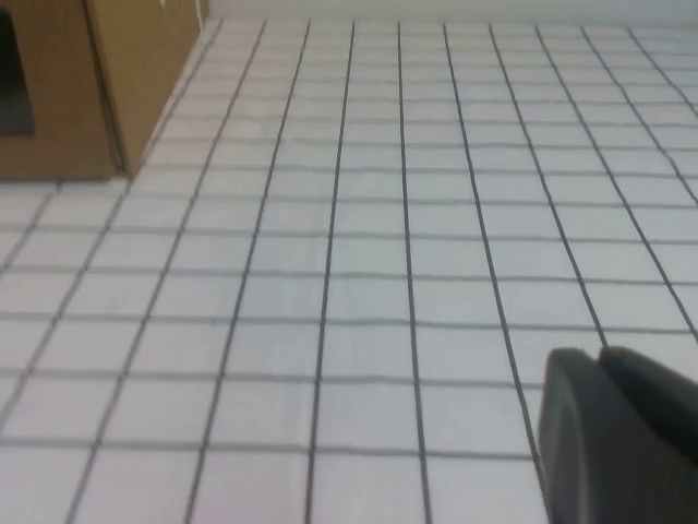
Say the depth of pixel (x=393, y=273). I need it in cm.
=> Pixel (x=393, y=273) has a depth from the camera of 37.3 cm.
How far away does pixel (x=454, y=114) sit from the point where this was shot in cm?
=> The camera depth at pixel (x=454, y=114) is 52.7 cm.
Is pixel (x=203, y=48) farther from the camera than pixel (x=267, y=468), or is it the other way around?
=> Of the two, pixel (x=203, y=48) and pixel (x=267, y=468), the farther is pixel (x=203, y=48).
What is the distance between the camera and pixel (x=267, y=379) in cm?
=> The z-distance from the camera to pixel (x=267, y=379) is 31.4 cm.
Length of the straight line joining pixel (x=414, y=28) and pixel (x=203, y=48) in cm?
=> The actual distance between pixel (x=414, y=28) and pixel (x=203, y=48) is close to 21.7 cm.
Verify: pixel (x=252, y=345) has smaller depth from the camera than pixel (x=414, y=28).
=> Yes.
Tell me how far it is between pixel (x=252, y=345) and pixel (x=267, y=468). I need it in cm.
=> The straight-line distance between pixel (x=252, y=345) and pixel (x=267, y=468) is 7.3 cm.
